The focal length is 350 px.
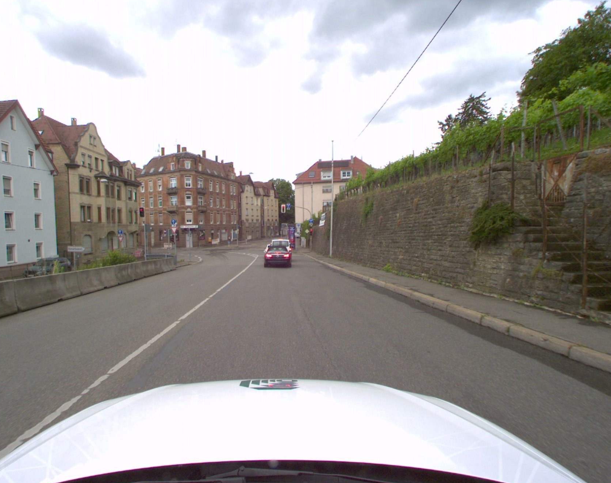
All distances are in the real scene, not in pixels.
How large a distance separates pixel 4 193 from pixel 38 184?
3884 mm

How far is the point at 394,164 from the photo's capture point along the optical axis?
2180 cm

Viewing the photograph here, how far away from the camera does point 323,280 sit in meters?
14.8

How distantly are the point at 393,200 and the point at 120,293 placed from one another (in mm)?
13097

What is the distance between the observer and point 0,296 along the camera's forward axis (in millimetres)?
7713

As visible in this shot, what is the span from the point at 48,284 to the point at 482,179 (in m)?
12.9

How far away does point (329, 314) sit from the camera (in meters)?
7.58

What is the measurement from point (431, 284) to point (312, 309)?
196 inches

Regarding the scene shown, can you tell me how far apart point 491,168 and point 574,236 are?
2.53 meters

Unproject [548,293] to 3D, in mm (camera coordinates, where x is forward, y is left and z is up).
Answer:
(7583, -4694, -1012)

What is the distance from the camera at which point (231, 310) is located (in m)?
7.83

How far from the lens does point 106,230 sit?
41.6 m

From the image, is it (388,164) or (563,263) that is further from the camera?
(388,164)

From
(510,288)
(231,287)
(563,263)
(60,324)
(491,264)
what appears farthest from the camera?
(231,287)

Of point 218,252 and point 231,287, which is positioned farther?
point 218,252

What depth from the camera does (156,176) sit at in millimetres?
71500

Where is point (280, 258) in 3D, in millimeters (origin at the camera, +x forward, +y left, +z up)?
(22655, 1756, -1070)

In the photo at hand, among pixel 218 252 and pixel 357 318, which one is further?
pixel 218 252

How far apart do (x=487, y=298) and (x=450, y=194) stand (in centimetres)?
464

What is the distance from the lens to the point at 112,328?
6.14 metres

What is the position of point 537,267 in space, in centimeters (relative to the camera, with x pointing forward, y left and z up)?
(796, -472, -53)

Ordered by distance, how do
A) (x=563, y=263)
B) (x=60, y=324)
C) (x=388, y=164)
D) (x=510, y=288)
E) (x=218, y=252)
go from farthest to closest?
(x=218, y=252) > (x=388, y=164) > (x=510, y=288) > (x=563, y=263) > (x=60, y=324)

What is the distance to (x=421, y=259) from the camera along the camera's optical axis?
13.6 m
